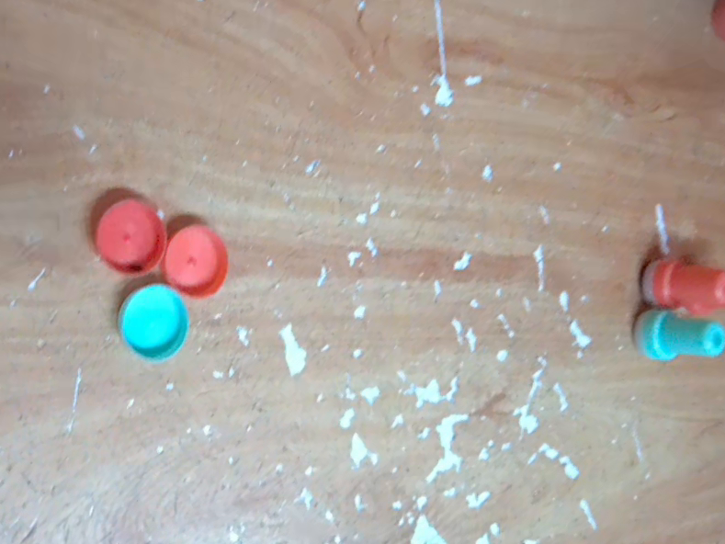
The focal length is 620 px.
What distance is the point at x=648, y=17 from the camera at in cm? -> 42.1 cm
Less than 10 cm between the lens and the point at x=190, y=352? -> no
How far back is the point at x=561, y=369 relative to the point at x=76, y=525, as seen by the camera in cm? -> 16.3 cm
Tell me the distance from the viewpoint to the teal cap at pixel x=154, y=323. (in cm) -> 22.1 cm
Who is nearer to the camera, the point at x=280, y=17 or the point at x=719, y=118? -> the point at x=280, y=17
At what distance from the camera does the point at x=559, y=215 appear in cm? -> 37.0 cm
